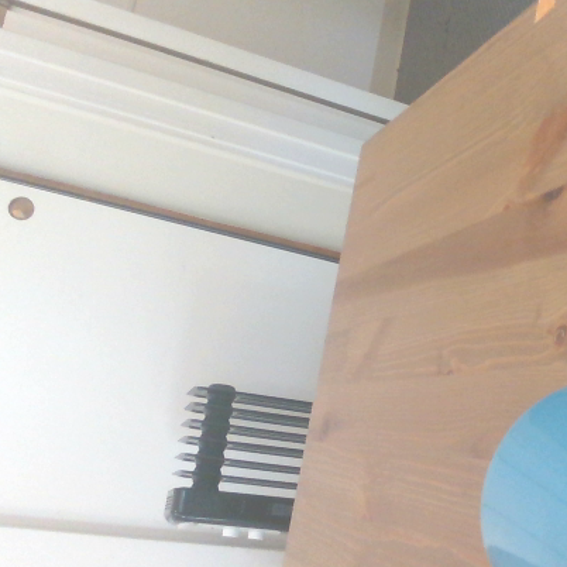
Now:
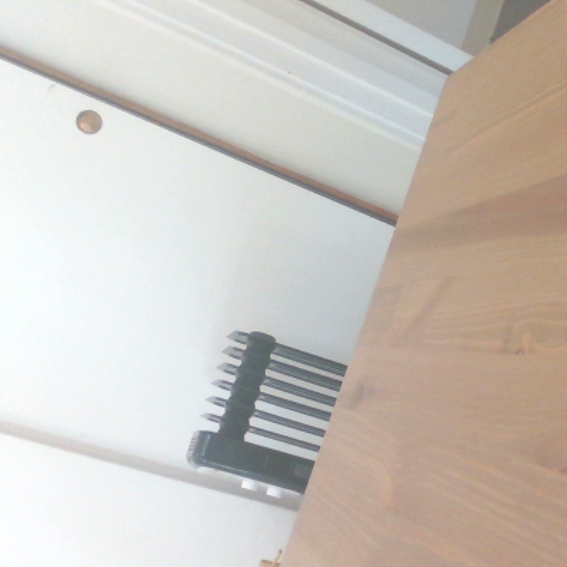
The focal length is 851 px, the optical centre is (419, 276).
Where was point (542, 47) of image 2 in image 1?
[437, 120]
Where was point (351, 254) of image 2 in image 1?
[297, 296]
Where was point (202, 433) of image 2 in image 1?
[177, 491]
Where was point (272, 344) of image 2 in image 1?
[232, 394]
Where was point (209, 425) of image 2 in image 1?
[182, 481]
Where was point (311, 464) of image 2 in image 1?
[288, 502]
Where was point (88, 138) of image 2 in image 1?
[22, 224]
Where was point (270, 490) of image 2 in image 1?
[251, 533]
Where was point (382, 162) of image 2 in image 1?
[314, 205]
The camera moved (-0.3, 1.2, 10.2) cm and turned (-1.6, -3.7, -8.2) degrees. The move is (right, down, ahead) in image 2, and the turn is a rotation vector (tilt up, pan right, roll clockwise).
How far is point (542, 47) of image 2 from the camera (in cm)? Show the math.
Same point in image 1: (437, 120)
Lens distortion: small
Corrected for the turn = (437, 120) rotated by (1.6, 3.7, 8.2) degrees = (516, 103)
Disparity in y = 103 - 47 = 56 px
Pixels from centre = 103 - 276 = -173 px
Depth = (focal length * move down - pixels from centre * move ahead) / disparity = (851 * 1.2 - (-173) * 10.2) / 56 = (1021.2 - (-1764.6)) / 56 = 2785.8 / 56 = 49.7 cm
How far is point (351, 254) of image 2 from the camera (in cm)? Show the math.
Same point in image 1: (297, 296)
Lens distortion: small
Corrected for the turn = (297, 296) rotated by (1.6, 3.7, 8.2) degrees = (353, 259)
Disparity in y = 259 - 254 = 5 px, too small to triangulate
Estimated depth ~ 232.4 cm
